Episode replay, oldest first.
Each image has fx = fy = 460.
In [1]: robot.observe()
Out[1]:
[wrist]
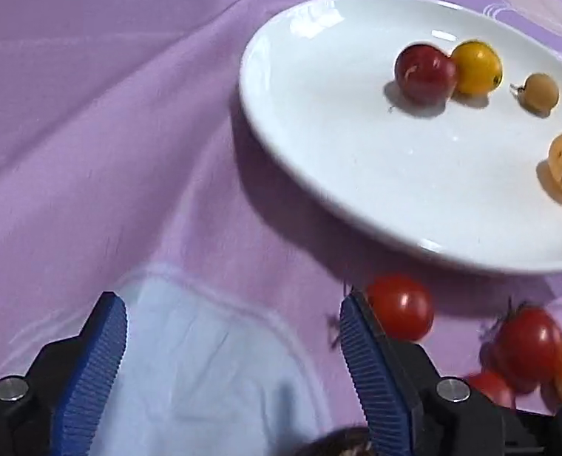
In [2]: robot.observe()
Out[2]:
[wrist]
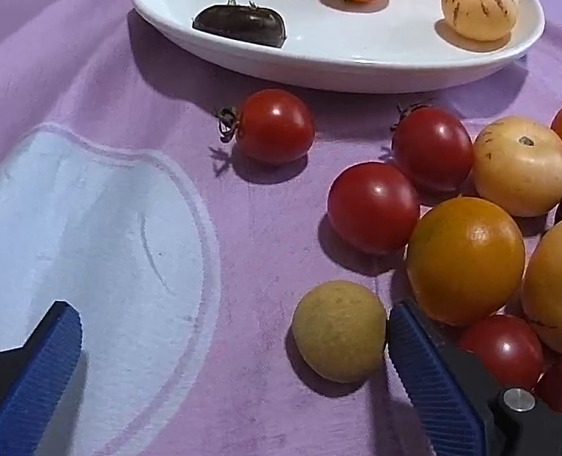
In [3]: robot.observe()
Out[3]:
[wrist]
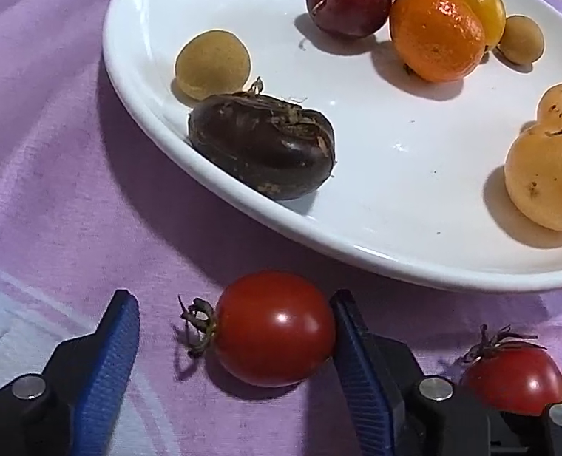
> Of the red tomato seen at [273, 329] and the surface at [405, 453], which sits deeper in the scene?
the red tomato seen at [273, 329]
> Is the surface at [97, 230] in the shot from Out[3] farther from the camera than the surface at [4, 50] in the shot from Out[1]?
no
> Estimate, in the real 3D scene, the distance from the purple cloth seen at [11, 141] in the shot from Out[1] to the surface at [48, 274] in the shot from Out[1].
0.113 meters
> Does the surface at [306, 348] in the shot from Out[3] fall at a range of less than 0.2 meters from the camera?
yes
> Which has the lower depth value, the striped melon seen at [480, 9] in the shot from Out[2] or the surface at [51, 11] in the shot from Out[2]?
the striped melon seen at [480, 9] in the shot from Out[2]
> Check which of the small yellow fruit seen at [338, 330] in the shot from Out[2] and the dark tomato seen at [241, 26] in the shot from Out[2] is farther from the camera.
the dark tomato
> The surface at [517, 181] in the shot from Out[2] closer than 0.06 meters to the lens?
no
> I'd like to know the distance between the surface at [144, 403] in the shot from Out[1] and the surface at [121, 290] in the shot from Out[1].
0.047 meters
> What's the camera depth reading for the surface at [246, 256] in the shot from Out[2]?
0.160 meters
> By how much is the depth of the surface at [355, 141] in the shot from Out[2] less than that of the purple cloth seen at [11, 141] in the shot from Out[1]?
0.054 meters
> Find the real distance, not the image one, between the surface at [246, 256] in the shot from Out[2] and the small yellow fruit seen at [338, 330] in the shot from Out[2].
0.052 meters
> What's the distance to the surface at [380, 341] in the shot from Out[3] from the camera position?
0.098 meters
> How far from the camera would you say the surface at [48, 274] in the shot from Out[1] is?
0.195 meters
